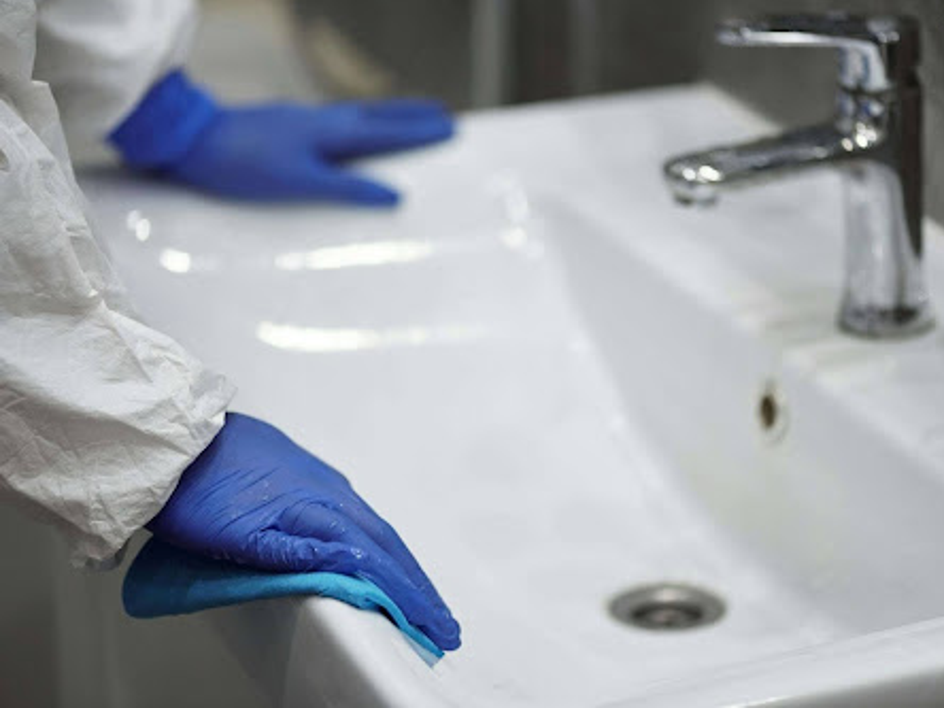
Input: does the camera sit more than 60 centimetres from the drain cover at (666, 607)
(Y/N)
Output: Y
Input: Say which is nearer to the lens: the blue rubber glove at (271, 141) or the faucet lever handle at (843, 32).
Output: the faucet lever handle
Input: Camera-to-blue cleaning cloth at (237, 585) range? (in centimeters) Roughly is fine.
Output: approx. 126 centimetres
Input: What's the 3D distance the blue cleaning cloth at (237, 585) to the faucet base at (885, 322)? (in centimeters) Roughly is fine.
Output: approx. 40 centimetres
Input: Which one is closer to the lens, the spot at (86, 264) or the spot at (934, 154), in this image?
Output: the spot at (86, 264)
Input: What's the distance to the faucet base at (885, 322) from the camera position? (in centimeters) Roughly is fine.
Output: approx. 148 centimetres
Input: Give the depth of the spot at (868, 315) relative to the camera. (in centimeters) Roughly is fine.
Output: approx. 148 centimetres
